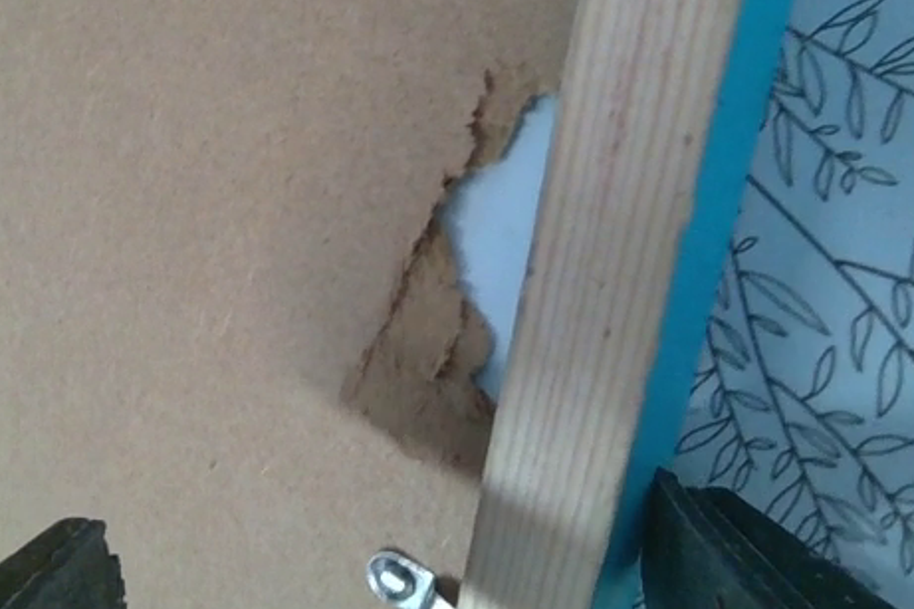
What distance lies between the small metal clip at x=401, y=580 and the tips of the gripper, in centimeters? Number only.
2.4
